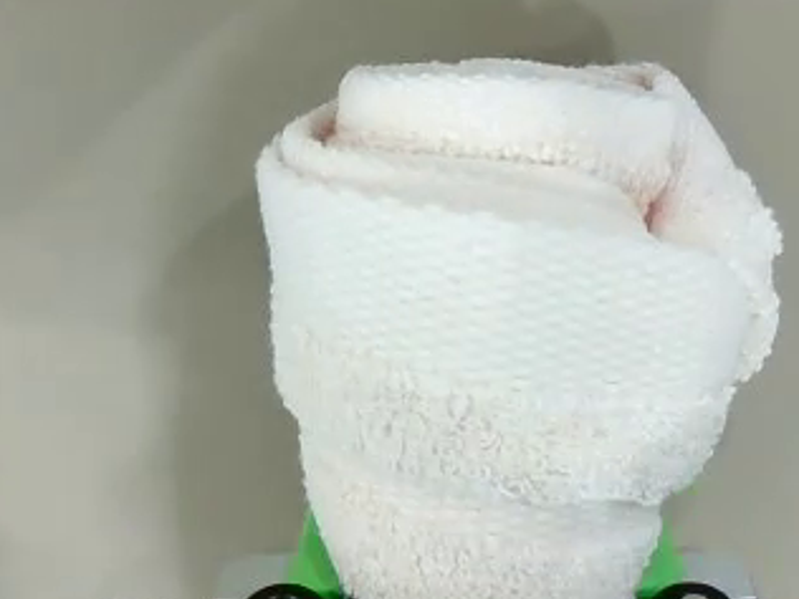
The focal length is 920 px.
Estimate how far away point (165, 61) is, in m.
0.16
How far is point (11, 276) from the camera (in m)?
0.17
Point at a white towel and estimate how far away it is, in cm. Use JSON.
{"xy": [527, 251], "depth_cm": 9.4}
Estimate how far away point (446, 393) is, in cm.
9.8
